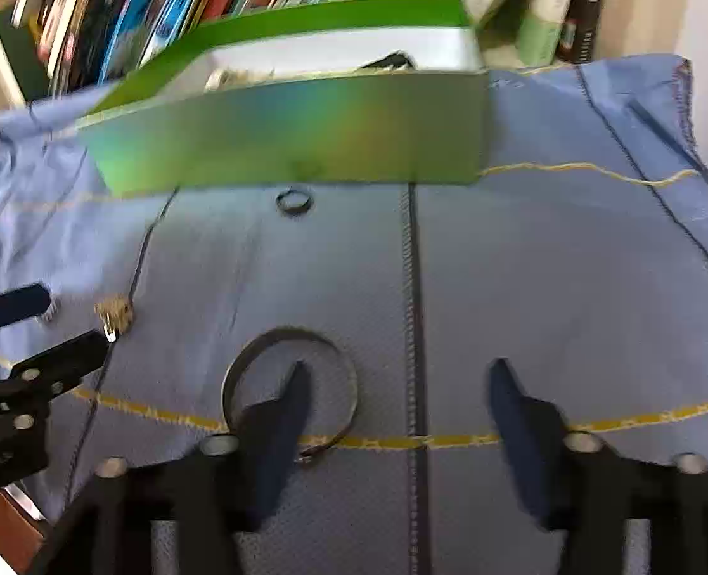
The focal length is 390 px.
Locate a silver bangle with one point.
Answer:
(289,396)

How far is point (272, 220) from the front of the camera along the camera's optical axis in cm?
22.4

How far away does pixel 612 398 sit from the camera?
13.1 centimetres

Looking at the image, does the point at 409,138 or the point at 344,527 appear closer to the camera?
the point at 344,527

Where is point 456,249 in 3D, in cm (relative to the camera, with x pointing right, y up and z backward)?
(5.2, 1.9, -19.3)

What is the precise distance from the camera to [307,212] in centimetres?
22.5

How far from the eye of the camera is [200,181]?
9.73 inches

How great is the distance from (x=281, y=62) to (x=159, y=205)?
8.22 inches

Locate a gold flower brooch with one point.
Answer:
(115, 315)

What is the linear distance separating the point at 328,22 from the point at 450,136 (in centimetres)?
23.0

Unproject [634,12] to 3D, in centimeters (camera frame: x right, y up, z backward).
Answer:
(22.4, 22.8, -19.7)

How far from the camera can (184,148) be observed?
22.3cm

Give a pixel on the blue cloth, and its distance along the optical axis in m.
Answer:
(567,269), 0.173 m

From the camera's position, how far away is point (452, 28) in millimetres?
301

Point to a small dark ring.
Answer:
(295, 203)

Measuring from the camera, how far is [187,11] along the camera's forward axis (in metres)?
0.315

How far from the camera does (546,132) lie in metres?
0.245

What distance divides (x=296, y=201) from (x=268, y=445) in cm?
17.4

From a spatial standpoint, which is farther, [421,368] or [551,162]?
[551,162]

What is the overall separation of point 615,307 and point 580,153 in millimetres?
131

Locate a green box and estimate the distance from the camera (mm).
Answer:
(307, 136), 207 mm

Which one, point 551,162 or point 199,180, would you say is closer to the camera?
point 551,162
